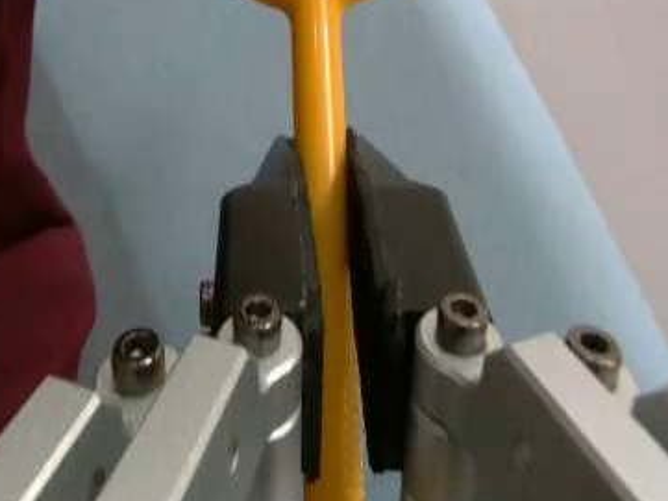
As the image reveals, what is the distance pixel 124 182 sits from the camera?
23.58 inches

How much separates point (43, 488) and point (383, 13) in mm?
501

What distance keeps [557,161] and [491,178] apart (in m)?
0.07

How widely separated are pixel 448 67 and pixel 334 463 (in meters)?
0.44

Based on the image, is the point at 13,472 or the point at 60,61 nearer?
the point at 13,472

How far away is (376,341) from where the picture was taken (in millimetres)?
97

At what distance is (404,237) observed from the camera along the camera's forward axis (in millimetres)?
104

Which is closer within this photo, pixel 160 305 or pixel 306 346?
pixel 306 346

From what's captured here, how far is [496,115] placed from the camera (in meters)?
0.53

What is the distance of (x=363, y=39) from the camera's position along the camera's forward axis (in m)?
0.53

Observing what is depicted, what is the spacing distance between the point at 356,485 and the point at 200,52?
1.638 feet

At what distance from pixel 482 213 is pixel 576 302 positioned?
9.1 cm

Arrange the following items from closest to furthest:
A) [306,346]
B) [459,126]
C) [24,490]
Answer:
[24,490] → [306,346] → [459,126]

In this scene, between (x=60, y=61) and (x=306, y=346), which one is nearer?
(x=306, y=346)

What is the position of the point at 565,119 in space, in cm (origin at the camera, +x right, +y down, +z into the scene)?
(22.8, -9.9, 62.3)

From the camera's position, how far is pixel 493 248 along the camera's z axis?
1.704ft

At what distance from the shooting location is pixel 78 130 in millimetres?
608

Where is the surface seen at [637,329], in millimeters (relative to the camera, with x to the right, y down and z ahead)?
(251, 48, 540)

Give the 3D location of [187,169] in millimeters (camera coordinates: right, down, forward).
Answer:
(-145, -60, 580)

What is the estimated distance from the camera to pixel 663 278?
0.62 m

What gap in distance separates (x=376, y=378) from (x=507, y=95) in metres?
0.47

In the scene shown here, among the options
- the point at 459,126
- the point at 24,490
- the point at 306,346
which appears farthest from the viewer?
the point at 459,126

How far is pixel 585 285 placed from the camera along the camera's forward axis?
1.722ft
